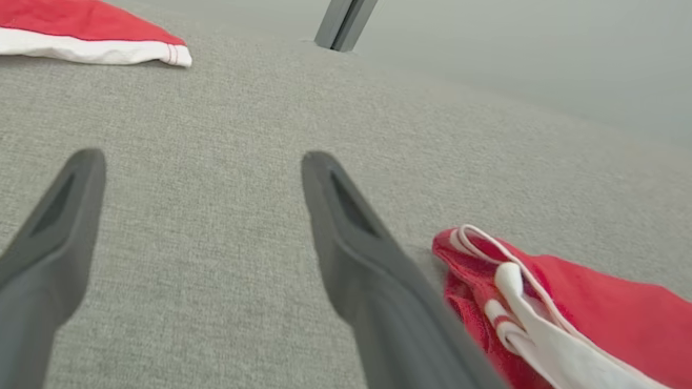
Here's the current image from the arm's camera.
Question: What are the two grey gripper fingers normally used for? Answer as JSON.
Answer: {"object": "gripper fingers", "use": "grasping and holding objects"}

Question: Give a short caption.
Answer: Gripper above grey surface with red-and-white fabric

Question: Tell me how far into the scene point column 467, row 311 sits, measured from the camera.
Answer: ~10.5 in

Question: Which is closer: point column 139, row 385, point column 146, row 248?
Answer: Point column 139, row 385

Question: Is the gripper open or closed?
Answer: The gripper is open.

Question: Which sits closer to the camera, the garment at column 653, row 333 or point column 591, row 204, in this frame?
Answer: The garment at column 653, row 333

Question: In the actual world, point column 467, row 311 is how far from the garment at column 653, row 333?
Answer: ~3.9 in

